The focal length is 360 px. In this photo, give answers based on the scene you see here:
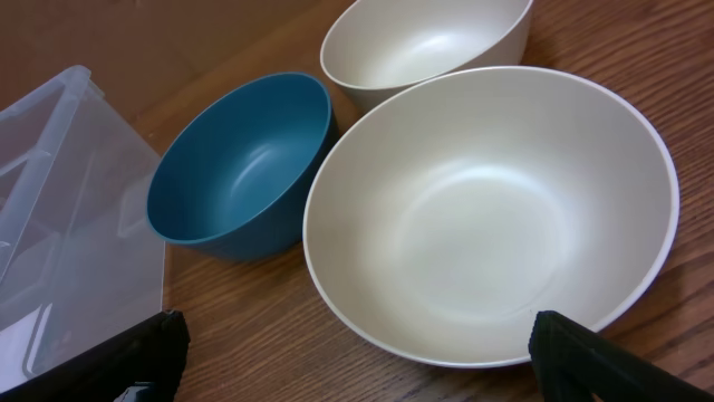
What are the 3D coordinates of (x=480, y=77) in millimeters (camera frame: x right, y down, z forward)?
(75, -73, 215)

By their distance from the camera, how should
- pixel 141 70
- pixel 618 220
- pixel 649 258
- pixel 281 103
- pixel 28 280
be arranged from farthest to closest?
pixel 141 70
pixel 281 103
pixel 28 280
pixel 618 220
pixel 649 258

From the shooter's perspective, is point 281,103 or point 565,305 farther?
point 281,103

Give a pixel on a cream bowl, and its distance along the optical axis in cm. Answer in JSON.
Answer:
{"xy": [490, 212], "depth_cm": 22.5}

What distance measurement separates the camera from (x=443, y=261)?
0.219 metres

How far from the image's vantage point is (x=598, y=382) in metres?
0.068

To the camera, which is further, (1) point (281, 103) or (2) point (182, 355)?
(1) point (281, 103)

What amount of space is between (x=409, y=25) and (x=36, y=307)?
0.357 meters

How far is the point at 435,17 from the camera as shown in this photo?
346 millimetres

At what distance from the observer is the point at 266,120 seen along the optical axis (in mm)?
342

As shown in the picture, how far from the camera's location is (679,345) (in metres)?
0.155

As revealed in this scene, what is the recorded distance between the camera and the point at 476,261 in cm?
21.1

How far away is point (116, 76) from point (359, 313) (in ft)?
1.835

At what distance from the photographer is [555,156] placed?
0.212 meters

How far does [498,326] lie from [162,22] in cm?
56.6

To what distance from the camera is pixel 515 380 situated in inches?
6.75

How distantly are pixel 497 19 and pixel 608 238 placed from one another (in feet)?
0.749

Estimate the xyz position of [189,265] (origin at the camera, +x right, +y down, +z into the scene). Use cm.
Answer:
(-14.4, 5.7, 31.5)
